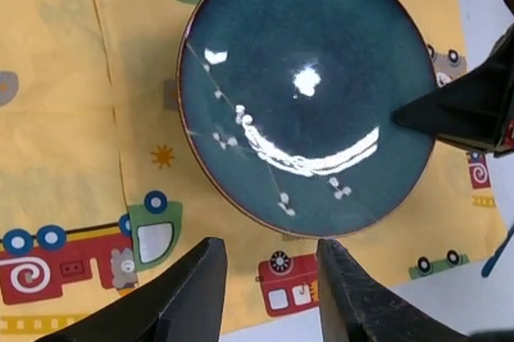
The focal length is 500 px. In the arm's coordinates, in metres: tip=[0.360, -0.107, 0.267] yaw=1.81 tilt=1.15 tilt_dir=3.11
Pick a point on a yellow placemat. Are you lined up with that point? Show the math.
Yellow placemat: at (37, 19)
Where the gripper would land if it went straight down: (102, 272)
Error right in the picture: about -0.058 m
Error up in the picture: about 0.181 m
Picture right, in the arm's axes = (cos(yaw), sin(yaw)) = (cos(1.81), sin(1.81)) = (-0.237, 0.972)
Picture up, in the arm's axes = (-sin(yaw), cos(yaw)) = (-0.972, -0.237)
Move = error right * picture right + error up * picture up = -0.058 * (-0.237, 0.972) + 0.181 * (-0.972, -0.237) = (-0.162, -0.099) m
New position = tip + move = (0.360, -0.107) + (-0.162, -0.099) = (0.198, -0.206) m
Length of the move = sqrt((-0.162)^2 + (-0.099)^2) = 0.190 m
Lined up (within 0.02 m)? 0.190 >= 0.02, so no
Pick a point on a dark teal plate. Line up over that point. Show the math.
Dark teal plate: at (303, 54)
Where the gripper would land if it went straight down: (102, 272)
Error right in the picture: about 0.122 m
Error up in the picture: about 0.164 m
Picture right, in the arm's axes = (cos(yaw), sin(yaw)) = (cos(1.81), sin(1.81)) = (-0.237, 0.972)
Picture up, in the arm's axes = (-sin(yaw), cos(yaw)) = (-0.972, -0.237)
Move = error right * picture right + error up * picture up = 0.122 * (-0.237, 0.972) + 0.164 * (-0.972, -0.237) = (-0.188, 0.080) m
New position = tip + move = (0.360, -0.107) + (-0.188, 0.080) = (0.172, -0.027) m
Length of the move = sqrt((-0.188)^2 + 0.080^2) = 0.204 m
Lined up already (within 0.02 m)? 0.204 >= 0.02, so no
